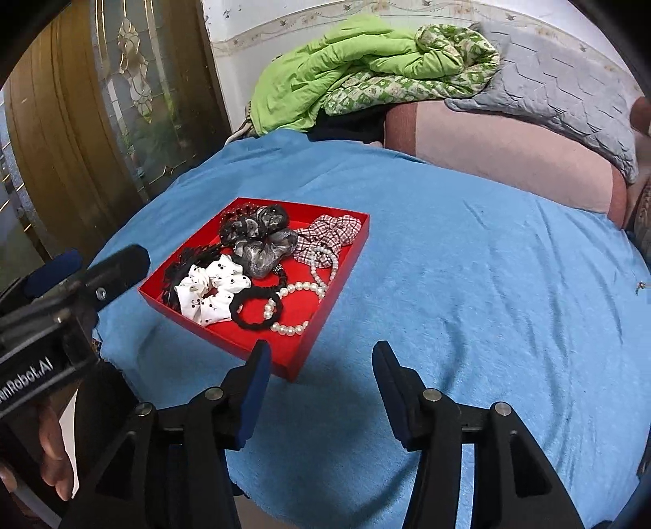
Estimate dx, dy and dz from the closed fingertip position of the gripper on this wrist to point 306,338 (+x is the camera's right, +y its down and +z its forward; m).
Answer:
(-0.014, 0.014, 0.085)

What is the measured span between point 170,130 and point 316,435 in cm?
120.7

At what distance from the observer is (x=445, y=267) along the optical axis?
28.8 centimetres

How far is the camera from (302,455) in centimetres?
16.3

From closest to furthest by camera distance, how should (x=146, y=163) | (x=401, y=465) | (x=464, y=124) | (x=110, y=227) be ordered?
1. (x=401, y=465)
2. (x=464, y=124)
3. (x=110, y=227)
4. (x=146, y=163)

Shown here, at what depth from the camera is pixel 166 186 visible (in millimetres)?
900

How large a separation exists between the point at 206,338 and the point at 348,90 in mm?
729

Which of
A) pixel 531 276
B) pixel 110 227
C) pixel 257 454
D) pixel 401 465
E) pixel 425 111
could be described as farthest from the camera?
pixel 110 227

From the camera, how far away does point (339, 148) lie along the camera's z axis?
60.8 cm

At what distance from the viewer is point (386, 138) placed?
24.64 inches

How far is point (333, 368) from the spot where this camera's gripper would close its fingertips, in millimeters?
96

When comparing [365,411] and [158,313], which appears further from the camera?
[158,313]

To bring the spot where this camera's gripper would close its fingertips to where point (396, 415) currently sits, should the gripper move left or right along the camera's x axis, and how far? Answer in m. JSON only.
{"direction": "right", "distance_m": 0.025}

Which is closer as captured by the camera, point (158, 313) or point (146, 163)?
point (158, 313)

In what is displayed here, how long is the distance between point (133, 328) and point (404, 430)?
35.0 cm

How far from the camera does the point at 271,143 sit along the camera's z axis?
662 mm

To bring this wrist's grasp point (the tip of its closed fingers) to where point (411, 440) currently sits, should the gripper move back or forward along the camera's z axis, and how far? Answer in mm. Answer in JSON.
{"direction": "back", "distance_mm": 68}

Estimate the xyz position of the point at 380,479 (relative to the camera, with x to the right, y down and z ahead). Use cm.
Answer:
(4.4, 15.0, 14.0)

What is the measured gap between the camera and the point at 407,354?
0.704 feet

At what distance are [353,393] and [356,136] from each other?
2.314 ft

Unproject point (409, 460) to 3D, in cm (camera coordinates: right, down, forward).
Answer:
(6.8, 13.8, 14.6)

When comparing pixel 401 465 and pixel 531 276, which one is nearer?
pixel 401 465

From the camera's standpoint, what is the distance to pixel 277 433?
0.18 meters

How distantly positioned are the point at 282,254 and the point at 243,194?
25.6 centimetres

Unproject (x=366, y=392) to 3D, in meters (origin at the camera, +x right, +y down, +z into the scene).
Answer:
(0.038, 0.095, 0.194)

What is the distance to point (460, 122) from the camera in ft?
1.51

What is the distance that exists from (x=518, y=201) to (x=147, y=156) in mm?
1256
